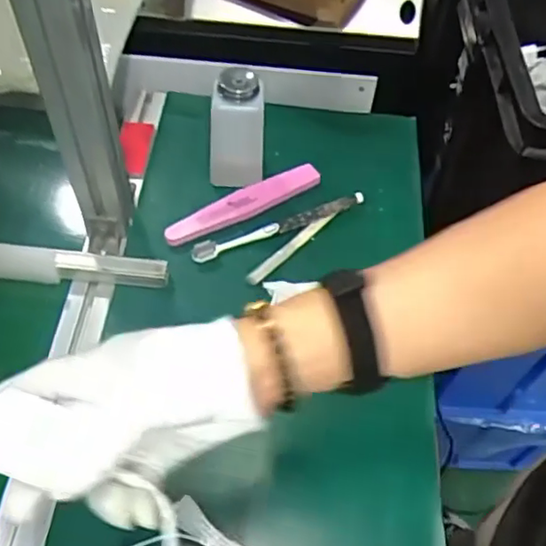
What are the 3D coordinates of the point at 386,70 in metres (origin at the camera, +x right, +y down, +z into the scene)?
(0.143, -0.256, 0.766)

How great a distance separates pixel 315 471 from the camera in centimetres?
52.5

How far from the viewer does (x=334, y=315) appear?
32.1 centimetres

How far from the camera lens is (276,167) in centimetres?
68.2

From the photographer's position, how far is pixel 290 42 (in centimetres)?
75.7

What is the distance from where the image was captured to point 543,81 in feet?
2.685

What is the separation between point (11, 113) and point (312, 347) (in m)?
0.529

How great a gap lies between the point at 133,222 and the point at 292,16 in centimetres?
32.0

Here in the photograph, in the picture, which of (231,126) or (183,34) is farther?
(183,34)

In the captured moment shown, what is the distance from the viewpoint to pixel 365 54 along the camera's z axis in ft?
2.480

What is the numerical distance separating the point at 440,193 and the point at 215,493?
509 mm

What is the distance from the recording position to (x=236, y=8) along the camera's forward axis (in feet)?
2.434

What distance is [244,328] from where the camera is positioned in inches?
12.53

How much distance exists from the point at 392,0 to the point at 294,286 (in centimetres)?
38.3

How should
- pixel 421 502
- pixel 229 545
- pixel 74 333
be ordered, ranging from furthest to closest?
pixel 74 333 → pixel 421 502 → pixel 229 545

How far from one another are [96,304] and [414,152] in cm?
37.5

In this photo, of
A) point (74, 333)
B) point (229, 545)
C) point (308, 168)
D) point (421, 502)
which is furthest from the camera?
point (308, 168)

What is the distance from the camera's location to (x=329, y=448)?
0.525 meters

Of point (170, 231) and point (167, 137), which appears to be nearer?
point (170, 231)

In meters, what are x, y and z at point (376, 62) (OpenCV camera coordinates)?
(0.129, -0.264, 0.761)

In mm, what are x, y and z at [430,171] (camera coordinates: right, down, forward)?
(212, -137, 817)

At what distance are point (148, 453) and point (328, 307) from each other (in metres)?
0.125

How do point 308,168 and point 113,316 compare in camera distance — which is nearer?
point 113,316
